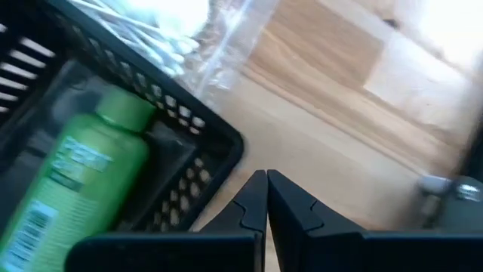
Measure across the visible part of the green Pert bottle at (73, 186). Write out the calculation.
Physical size ~ 3.7 cm
Opposite edges: (41, 167), (116, 212)
Apparent size = sqrt((116 - 41)**2 + (212 - 167)**2) = 87 px
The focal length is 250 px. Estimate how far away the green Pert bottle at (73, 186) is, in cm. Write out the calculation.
Distance from the camera = focal length * physical size / apparent size = 250 * 3.7 / 87 = 10.6 cm
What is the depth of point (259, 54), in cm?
14.2
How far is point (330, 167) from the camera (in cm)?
15.0
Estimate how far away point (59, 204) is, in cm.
10.4
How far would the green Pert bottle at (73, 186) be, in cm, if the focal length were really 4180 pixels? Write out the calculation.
Distance from the camera = focal length * physical size / apparent size = 4180 * 3.7 / 87 = 177.8 cm
